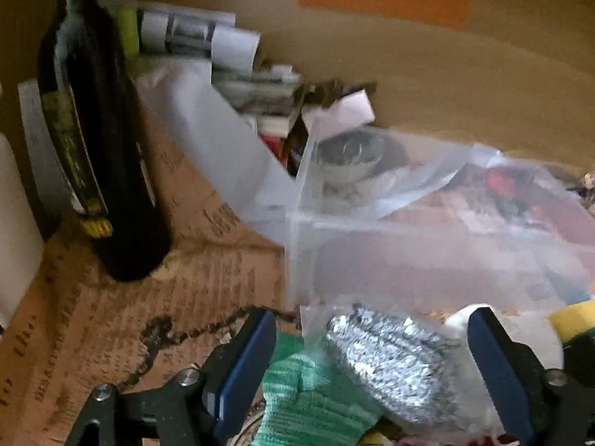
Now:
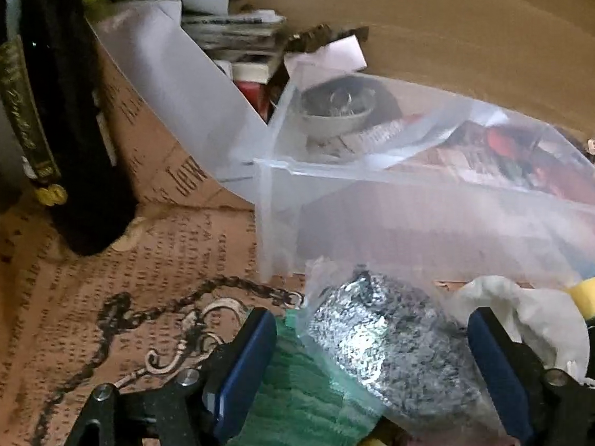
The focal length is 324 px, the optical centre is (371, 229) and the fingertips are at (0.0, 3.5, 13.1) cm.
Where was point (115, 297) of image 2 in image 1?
[157, 318]
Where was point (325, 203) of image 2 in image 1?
[341, 246]
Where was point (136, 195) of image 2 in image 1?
[172, 231]
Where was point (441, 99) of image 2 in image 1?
[442, 148]
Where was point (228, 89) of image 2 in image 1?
[254, 141]
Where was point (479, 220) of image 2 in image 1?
[475, 258]
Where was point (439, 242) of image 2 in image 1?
[438, 278]
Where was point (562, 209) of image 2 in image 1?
[551, 245]
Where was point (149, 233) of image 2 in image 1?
[187, 266]
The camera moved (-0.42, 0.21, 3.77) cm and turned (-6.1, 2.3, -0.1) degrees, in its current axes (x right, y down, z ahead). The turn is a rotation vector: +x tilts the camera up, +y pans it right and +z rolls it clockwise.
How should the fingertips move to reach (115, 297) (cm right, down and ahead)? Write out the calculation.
Same point in image 1: (157, 318)
Lens distortion: too large to triangulate
Depth by eye ≈ 14.3 cm
Right of the camera ≈ -15.1 cm
Down from the camera ≈ 4.0 cm
From the fingertips = (right, down, depth) − fingertips = (-15.1, 4.0, 14.3) − (0.0, 3.5, 13.1) = (-15.1, 0.5, 1.2) cm
Would closing now pinch that exact spot? no
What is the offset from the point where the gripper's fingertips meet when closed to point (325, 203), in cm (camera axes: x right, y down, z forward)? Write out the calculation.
Same point in image 1: (341, 246)
Lens distortion: small
Corrected for the turn = (341, 246) rotated by (6.1, -2.3, 0.1) degrees = (328, 211)
Shift in y = 211 − 203 = 8 px, too small to triangulate
Depth by eye ≈ 13.7 cm
Right of the camera = (x − centre x) × depth / focal length = (325 − 371) × 13.7 / 324 = -1.9 cm
Down from the camera = (y − centre y) × depth / focal length = (203 − 229) × 13.7 / 324 = -1.1 cm
From the fingertips = (right, down, depth) − fingertips = (-1.9, -1.1, 13.7) − (0.0, 3.5, 13.1) = (-1.9, -4.6, 0.6) cm
Would closing now pinch that exact spot? no
